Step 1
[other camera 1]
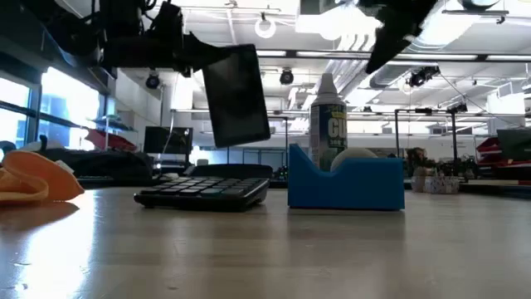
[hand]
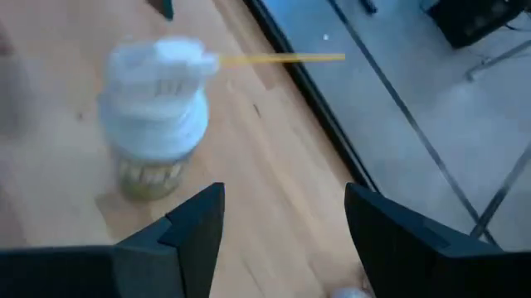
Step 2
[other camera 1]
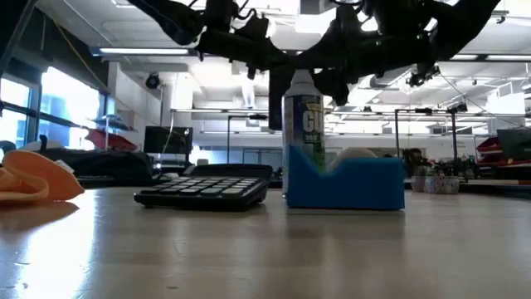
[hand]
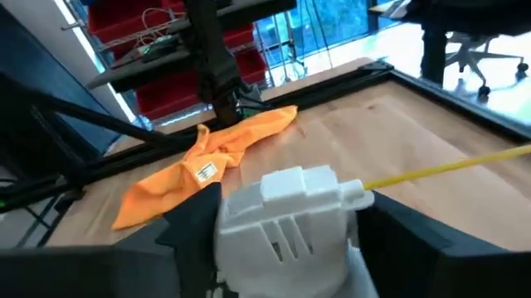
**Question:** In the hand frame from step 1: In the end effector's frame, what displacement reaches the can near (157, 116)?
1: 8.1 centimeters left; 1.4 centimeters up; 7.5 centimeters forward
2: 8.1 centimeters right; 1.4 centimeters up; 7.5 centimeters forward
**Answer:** 1: 8.1 centimeters left; 1.4 centimeters up; 7.5 centimeters forward

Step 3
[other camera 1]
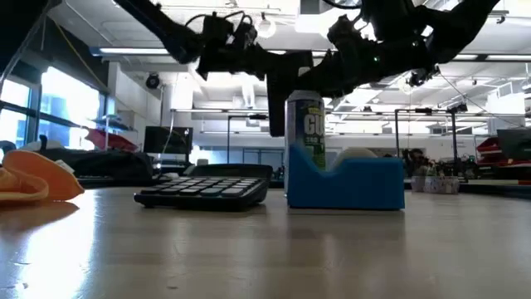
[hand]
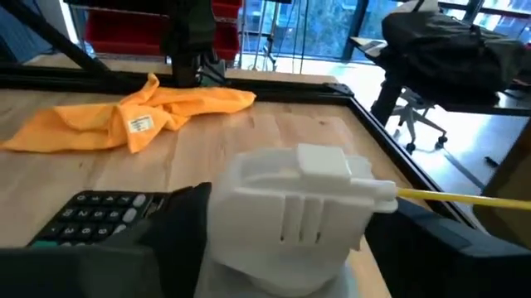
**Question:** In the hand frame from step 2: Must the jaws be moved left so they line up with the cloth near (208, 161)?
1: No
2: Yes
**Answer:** 2: Yes

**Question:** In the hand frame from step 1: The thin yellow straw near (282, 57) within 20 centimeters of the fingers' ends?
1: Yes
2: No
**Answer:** 2: No

